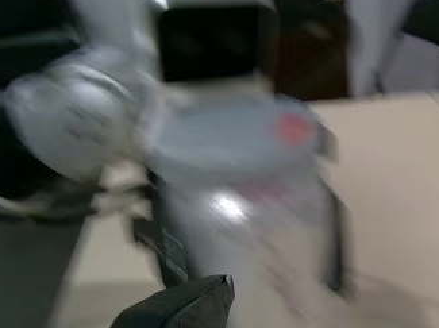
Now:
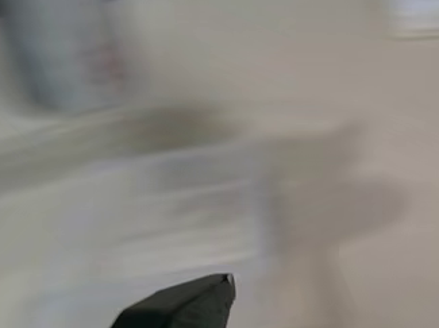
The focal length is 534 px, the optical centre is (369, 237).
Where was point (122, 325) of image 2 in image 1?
on the gripper
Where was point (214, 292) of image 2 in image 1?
on the gripper
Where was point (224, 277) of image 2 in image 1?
on the gripper
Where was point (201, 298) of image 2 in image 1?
on the gripper
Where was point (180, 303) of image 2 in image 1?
on the gripper
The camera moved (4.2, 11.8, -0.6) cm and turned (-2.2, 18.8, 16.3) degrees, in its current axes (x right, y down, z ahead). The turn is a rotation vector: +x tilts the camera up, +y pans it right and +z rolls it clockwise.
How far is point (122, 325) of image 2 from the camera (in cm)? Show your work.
Same point in image 1: it moves with the camera, so can't triangulate
Depth ~ 7.2 cm
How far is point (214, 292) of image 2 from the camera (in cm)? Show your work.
Same point in image 1: it moves with the camera, so can't triangulate
Depth ~ 9.2 cm
